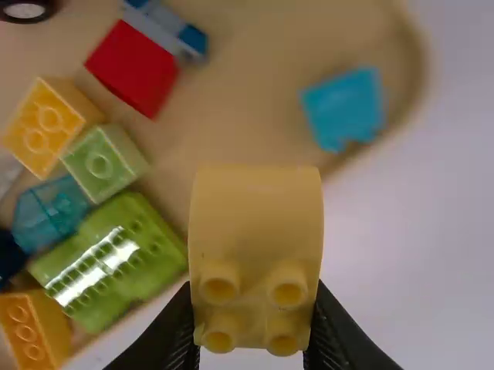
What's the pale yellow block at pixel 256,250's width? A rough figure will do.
3 centimetres
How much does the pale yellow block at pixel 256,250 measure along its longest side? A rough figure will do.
5 centimetres
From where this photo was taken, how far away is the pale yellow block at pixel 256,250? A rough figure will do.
8 centimetres
